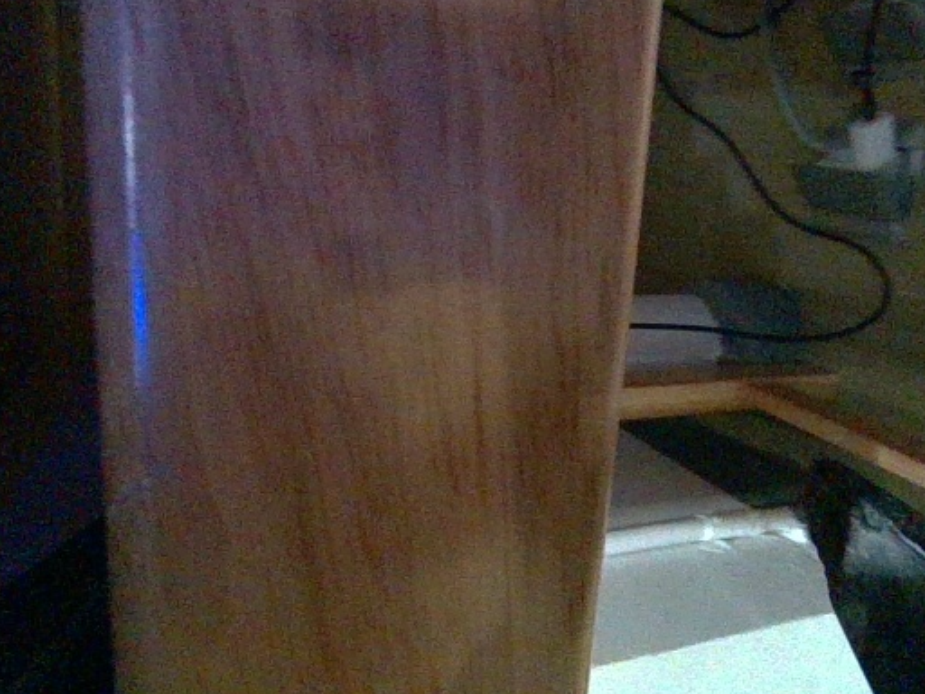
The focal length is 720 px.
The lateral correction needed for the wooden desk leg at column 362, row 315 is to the left.
